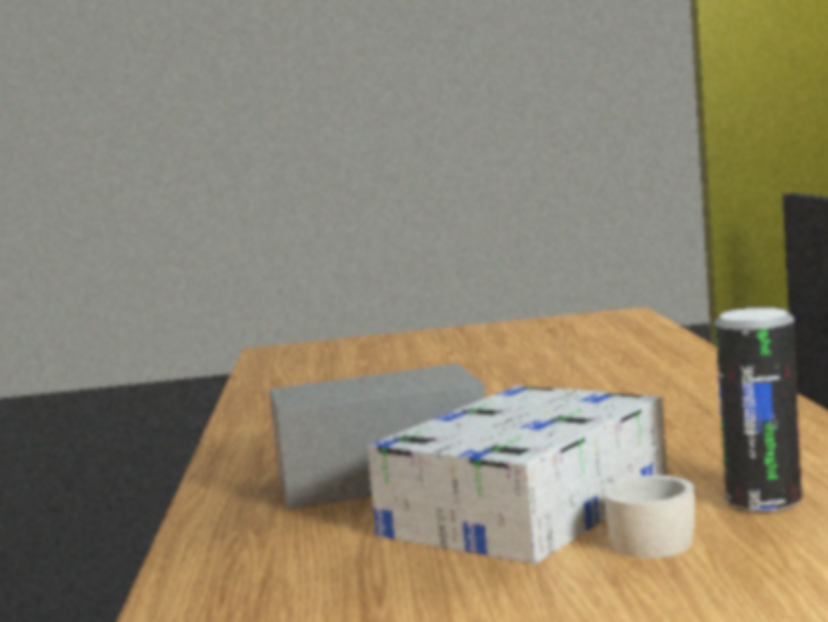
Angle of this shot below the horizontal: 9°
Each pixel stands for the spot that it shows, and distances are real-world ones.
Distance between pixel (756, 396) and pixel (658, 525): 12 cm
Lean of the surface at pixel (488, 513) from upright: 0°
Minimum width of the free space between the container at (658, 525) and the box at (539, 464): 2 cm
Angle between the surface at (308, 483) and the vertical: 0°
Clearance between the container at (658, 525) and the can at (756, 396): 5 cm
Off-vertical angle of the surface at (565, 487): 0°
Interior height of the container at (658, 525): 3 cm
